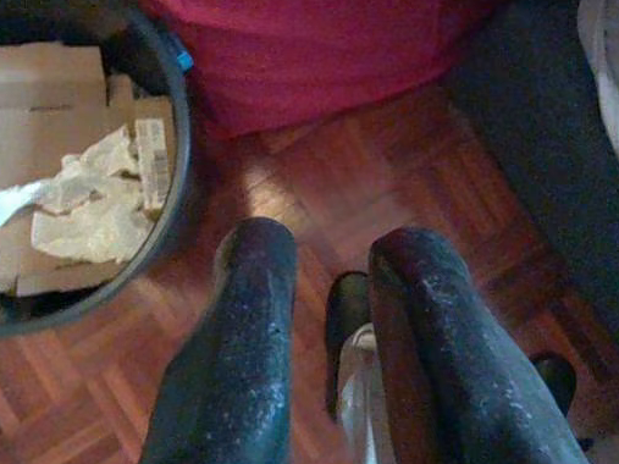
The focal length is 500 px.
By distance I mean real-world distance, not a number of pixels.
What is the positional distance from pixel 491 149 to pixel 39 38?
0.529 m

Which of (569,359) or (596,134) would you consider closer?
(596,134)

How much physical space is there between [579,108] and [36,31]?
0.509 metres

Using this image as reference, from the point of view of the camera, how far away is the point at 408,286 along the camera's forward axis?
0.079m

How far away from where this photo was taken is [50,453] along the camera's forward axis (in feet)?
2.066

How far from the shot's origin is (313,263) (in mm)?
650

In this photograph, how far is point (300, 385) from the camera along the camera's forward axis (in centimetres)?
64.0

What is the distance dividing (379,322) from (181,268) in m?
0.580

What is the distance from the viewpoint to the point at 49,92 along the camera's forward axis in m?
0.469

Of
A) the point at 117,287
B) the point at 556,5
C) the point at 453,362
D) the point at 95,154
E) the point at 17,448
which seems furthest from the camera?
the point at 17,448

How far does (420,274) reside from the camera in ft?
0.260

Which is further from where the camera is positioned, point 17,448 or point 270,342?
point 17,448

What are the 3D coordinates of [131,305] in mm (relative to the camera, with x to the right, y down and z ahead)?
(-235, 97, 639)

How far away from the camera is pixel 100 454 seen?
0.630 m

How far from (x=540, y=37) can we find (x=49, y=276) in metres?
0.523

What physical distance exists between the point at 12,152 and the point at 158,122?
145 mm

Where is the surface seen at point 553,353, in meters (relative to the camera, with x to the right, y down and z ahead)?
(0.313, 0.157, 0.644)

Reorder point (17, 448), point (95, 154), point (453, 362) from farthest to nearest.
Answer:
point (17, 448) → point (95, 154) → point (453, 362)

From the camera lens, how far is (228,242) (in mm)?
91

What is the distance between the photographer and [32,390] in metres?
0.634

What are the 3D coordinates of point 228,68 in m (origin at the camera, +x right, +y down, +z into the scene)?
(-0.079, -0.157, 0.471)

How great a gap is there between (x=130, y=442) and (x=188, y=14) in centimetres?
52.7
